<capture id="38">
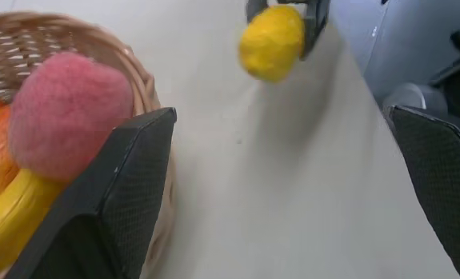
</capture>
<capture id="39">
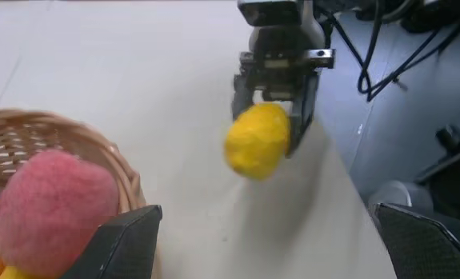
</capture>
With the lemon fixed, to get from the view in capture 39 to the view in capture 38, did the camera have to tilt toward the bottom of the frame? yes
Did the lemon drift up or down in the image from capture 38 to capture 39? down
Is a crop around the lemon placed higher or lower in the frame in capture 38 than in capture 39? higher
